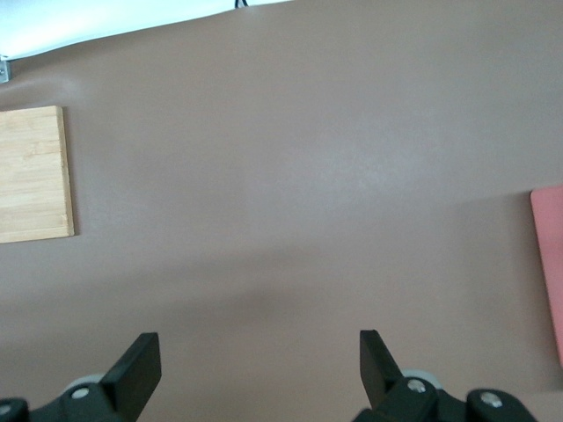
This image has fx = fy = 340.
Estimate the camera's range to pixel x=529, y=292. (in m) I'd say 0.564 m.
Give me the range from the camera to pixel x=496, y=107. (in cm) Roughly 56.6 cm.
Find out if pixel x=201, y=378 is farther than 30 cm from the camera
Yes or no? yes
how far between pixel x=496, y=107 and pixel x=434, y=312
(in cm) 36.1 cm or so.
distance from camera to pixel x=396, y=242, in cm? That's 58.1 cm.
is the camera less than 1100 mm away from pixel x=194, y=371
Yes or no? yes
